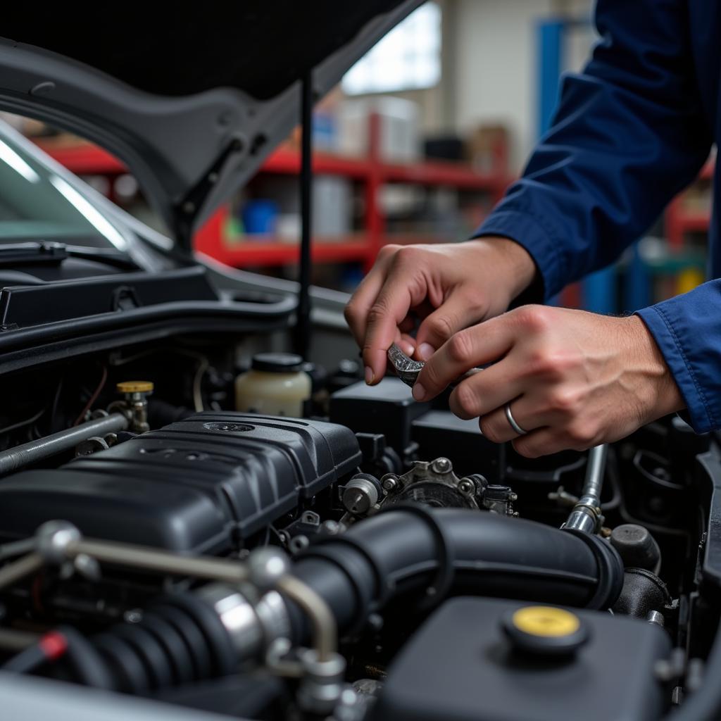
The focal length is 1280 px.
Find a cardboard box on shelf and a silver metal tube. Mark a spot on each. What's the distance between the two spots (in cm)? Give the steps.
Cardboard box on shelf: at (389, 128), depth ~ 489.2 cm
Silver metal tube: at (216, 574), depth ~ 76.3 cm
Difference in the image plane ~ 103.5 cm
Depth difference = 489.2 - 76.3 = 412.9 cm
Total distance = sqrt(difference in the image plane**2 + depth difference**2) = sqrt(103.5**2 + 412.9**2) = 425.7 cm
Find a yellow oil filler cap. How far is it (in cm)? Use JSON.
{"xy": [545, 630], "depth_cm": 77.8}
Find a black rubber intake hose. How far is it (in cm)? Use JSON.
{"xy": [457, 562], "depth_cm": 89.4}
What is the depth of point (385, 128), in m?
4.833
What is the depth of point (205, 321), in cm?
137.2
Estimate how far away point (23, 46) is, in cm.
119.9
